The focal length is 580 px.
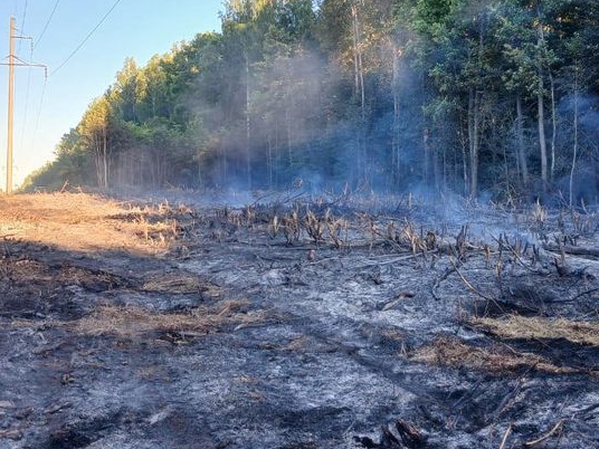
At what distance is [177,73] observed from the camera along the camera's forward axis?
219 feet

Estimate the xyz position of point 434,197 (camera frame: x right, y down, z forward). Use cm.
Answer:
(480, -98, 2006)

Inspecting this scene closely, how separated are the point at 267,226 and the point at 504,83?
34.0 feet

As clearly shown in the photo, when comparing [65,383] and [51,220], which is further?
[51,220]

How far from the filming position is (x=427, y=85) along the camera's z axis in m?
24.1

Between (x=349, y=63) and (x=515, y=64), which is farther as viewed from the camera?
(x=349, y=63)

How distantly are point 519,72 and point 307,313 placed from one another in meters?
14.0

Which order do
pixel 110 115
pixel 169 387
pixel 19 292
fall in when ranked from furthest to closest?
pixel 110 115
pixel 19 292
pixel 169 387

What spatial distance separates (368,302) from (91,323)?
3.28 m

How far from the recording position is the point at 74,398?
485cm

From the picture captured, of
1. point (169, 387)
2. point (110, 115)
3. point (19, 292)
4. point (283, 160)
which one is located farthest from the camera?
point (110, 115)

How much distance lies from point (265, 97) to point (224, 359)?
33677 millimetres

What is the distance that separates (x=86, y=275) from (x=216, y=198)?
814 inches

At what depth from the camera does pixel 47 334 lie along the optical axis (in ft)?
21.3

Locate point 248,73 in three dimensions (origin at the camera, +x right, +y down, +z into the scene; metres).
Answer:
(-3.63, -11.18, 42.77)

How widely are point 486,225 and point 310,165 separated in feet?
86.6

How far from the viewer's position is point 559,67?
699 inches

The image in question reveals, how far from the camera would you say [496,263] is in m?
8.55

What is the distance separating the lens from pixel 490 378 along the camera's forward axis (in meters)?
4.75

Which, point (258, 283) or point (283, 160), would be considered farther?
point (283, 160)

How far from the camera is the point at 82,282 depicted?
9.12 m

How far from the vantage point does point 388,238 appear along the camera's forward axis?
420 inches

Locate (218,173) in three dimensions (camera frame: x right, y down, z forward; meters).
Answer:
(-6.97, -4.58, 52.39)
